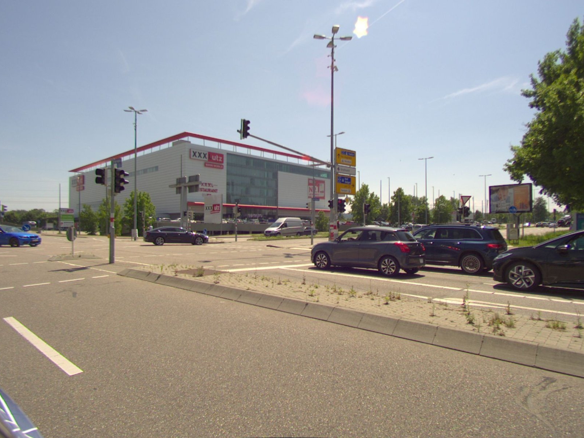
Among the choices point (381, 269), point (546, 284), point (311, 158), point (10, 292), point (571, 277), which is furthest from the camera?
point (311, 158)

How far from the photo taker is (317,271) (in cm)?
1192

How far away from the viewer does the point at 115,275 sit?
9.72 m

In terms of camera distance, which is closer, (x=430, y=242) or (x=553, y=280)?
(x=553, y=280)

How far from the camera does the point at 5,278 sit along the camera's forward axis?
9.46 metres

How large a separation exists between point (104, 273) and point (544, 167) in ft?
82.5

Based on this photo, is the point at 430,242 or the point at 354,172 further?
the point at 354,172

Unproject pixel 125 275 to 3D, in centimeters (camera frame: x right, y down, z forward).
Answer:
(-434, 143, 946)

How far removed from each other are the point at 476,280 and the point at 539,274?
6.87 feet

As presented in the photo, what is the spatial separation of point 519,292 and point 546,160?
61.2ft

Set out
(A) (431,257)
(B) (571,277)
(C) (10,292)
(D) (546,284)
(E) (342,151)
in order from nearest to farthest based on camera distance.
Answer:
(C) (10,292)
(B) (571,277)
(D) (546,284)
(A) (431,257)
(E) (342,151)

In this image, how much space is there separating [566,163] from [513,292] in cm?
2031

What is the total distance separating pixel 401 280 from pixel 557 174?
21.0 meters

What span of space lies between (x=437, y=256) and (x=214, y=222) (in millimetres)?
45605

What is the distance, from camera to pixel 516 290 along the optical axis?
8.73m

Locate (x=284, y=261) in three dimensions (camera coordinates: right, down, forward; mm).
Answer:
(-301, 1744, 15194)

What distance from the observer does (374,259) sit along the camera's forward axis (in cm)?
1099

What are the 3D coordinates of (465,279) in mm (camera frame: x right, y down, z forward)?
(4985, 1702, 10528)

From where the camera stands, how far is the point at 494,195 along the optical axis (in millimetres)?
37417

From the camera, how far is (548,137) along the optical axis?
70.5ft

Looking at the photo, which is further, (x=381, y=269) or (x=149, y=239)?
(x=149, y=239)

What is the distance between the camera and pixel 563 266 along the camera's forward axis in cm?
814

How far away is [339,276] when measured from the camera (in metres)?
10.4
